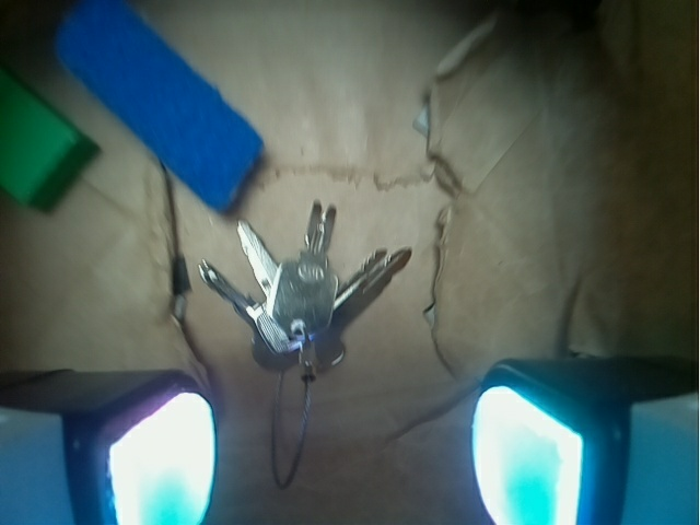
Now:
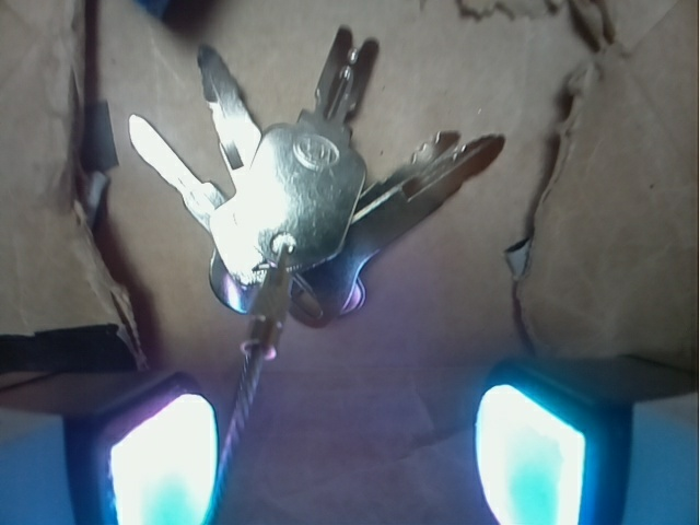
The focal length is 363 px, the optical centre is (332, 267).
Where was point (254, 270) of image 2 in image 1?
[282, 343]
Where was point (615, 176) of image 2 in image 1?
[477, 261]
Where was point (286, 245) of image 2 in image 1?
[298, 326]
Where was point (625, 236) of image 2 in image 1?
[490, 293]
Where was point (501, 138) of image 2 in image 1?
[410, 248]
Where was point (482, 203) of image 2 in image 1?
[405, 287]
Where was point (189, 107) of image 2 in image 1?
[234, 254]
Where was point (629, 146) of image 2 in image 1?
[482, 243]
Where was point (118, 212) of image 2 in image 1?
[191, 318]
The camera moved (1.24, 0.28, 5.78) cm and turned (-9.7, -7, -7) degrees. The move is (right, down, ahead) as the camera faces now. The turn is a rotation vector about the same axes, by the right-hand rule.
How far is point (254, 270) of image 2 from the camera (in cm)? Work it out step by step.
Match in image 1: (282, 343)
Lens distortion: small
With the camera's turn undone = (282, 343) rotated by (9.7, 7, 7) degrees = (322, 276)
Disparity in x = 322 − 254 = 68 px
Pixels from centre = 322 − 332 = -10 px
Depth = (focal length × move right − pixels from centre × move ahead) ÷ disparity = (363 × 1.24 − (-10) × 5.78) ÷ 68 = (450.12 − (-57.8)) ÷ 68 = 507.92 ÷ 68 = 7.5 cm
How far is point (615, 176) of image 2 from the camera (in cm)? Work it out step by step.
Match in image 1: (477, 261)
Lens distortion: too large to triangulate
Depth ≈ 8.0 cm
